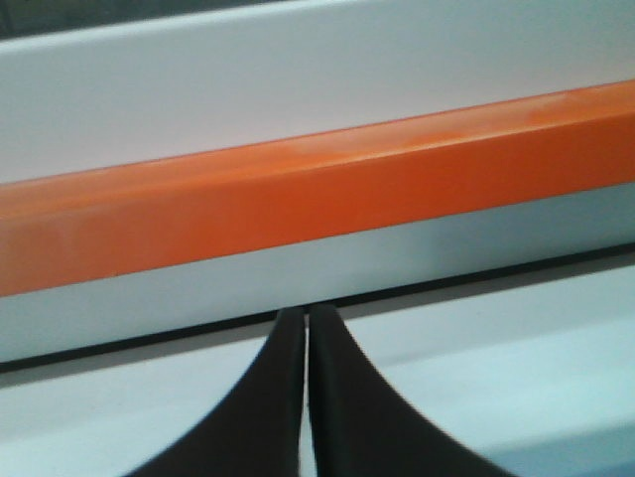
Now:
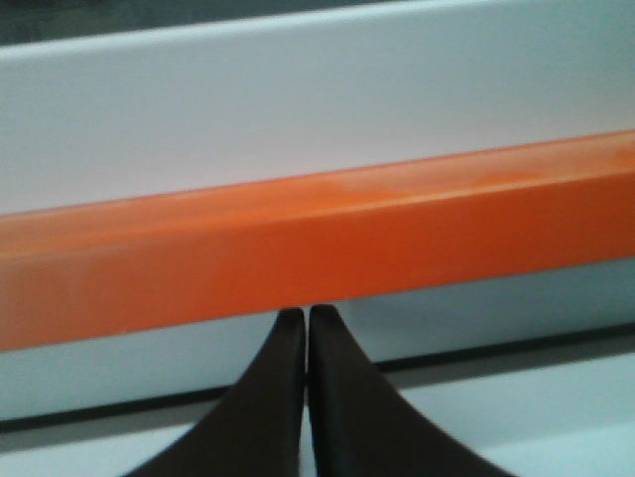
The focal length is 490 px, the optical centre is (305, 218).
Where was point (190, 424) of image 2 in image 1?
[173, 356]
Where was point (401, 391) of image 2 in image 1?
[349, 321]
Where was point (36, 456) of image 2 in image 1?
[42, 388]
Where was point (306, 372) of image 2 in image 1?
on the gripper
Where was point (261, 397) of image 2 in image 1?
on the gripper
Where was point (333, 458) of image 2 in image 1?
on the gripper
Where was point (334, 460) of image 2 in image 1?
on the gripper
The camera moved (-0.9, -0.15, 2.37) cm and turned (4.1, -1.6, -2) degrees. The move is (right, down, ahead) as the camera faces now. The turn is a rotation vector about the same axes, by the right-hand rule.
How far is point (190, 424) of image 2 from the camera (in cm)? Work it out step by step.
Same point in image 1: (173, 356)
Lens distortion: small
With the camera's turn undone = (173, 356) rotated by (-4.1, 1.6, 2) degrees = (179, 389)
Disparity in y = 389 - 424 = -35 px
Pixels from centre = 389 - 218 = 171 px
Depth = (focal length * move down - pixels from centre * move ahead) / disparity = (490 * (-0.15) - 171 * 2.37) / (-35) = (-73.5 - 405.27) / (-35) = -478.77 / (-35) = 13.7 cm
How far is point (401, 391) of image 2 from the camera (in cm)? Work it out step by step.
Same point in image 1: (349, 321)
Lens distortion: small
With the camera's turn undone = (349, 321) rotated by (-4.1, 1.6, 2) degrees = (359, 360)
Disparity in x = 359 - 401 = -42 px
Pixels from centre = 359 - 305 = 54 px
Depth = (focal length * move right - pixels from centre * move ahead) / disparity = (490 * (-0.9) - 54 * 2.37) / (-42) = (-441 - 127.98) / (-42) = -568.98 / (-42) = 13.5 cm
